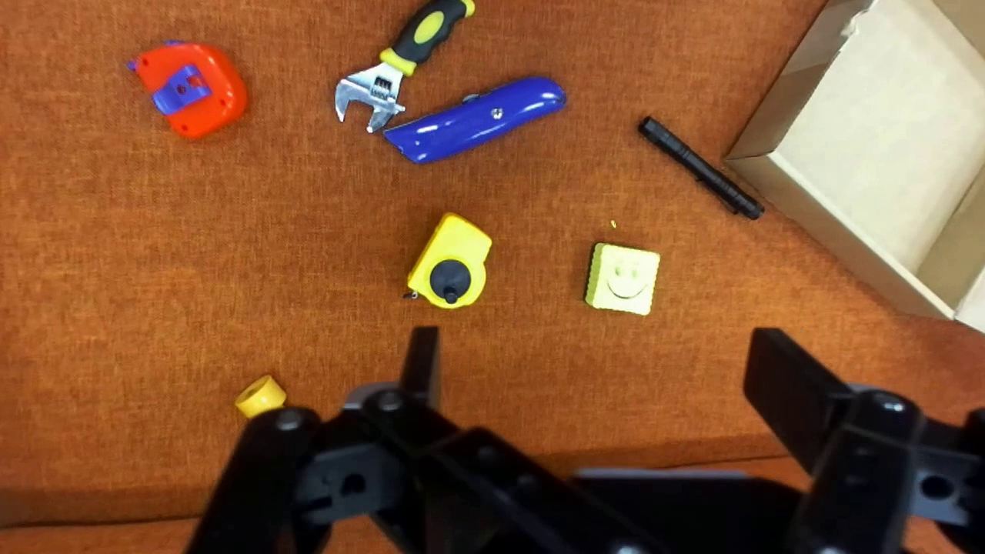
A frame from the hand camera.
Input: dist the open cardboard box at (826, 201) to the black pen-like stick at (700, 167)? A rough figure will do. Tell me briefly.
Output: Estimated: 4 inches.
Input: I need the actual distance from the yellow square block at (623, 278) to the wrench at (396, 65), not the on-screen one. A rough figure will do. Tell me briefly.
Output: approx 9 inches
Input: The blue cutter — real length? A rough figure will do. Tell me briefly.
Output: Somewhere around 5 inches.
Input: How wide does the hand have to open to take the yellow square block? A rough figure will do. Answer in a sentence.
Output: That'd be about 2 inches.
